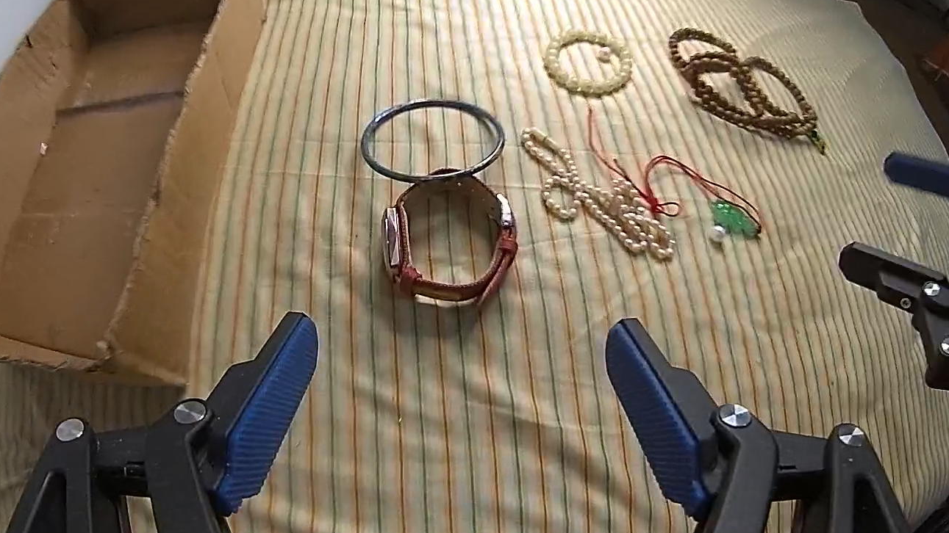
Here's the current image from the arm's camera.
which direction does the cardboard box at x=114, y=234 need to be dragged to reach the red-strapped watch, right or left?
1: right
2: left
1
Does the red-strapped watch have a width larger than 2.5cm?
1: Yes
2: No
1
Compared to the red-strapped watch, which way vertically is the striped yellow cloth at x=461, y=479 in the image, down or up?
1: up
2: down
2
With respect to the image's vertical axis, is the striped yellow cloth at x=461, y=479 displaced down or up from the cardboard box at x=114, y=234?
1: down
2: up
1
To get to the cardboard box at x=114, y=234 in this view, which way must the striped yellow cloth at x=461, y=479 slide, left or right?
1: left
2: right
1
